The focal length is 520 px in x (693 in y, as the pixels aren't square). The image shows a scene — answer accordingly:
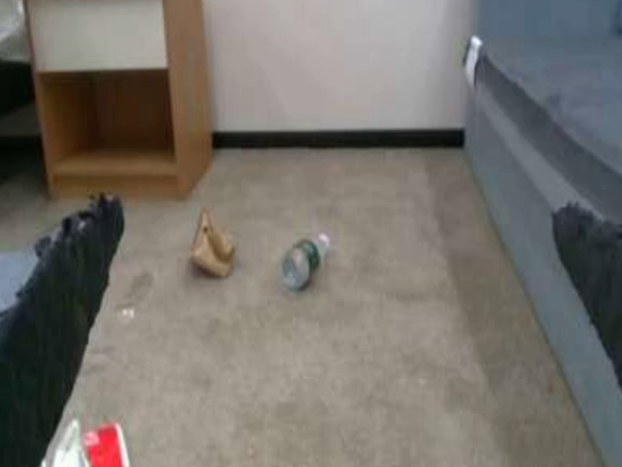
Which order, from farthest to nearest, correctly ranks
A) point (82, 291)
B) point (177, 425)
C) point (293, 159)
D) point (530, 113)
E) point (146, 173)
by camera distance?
point (293, 159) > point (146, 173) > point (530, 113) > point (177, 425) > point (82, 291)

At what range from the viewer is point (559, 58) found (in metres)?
1.089

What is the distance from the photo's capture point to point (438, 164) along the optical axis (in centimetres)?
159.6

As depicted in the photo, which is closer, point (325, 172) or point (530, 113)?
point (530, 113)

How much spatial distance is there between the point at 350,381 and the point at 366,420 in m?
0.072

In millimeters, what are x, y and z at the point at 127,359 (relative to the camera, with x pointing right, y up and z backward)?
(-320, -163, -893)

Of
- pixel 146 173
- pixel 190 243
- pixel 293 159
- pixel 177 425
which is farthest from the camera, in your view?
pixel 293 159

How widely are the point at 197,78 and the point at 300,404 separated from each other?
98.5 centimetres

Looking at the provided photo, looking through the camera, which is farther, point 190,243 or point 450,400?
point 190,243

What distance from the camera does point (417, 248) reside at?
46.53 inches

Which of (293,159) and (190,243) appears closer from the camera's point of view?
(190,243)

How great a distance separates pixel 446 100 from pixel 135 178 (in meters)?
0.982

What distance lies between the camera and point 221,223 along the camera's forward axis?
131.2cm

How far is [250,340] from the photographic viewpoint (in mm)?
923

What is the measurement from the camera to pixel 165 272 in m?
1.123

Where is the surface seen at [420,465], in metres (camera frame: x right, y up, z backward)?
(0.145, -0.230, -0.698)

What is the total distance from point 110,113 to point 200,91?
0.336 m

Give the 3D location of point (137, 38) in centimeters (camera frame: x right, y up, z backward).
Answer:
(-45.0, 38.0, -132.2)

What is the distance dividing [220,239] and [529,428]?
0.647 m

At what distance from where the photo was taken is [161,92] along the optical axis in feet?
5.405

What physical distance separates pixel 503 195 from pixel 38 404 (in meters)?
1.185

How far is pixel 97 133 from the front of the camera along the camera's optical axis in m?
1.667

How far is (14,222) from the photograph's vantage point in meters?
1.334
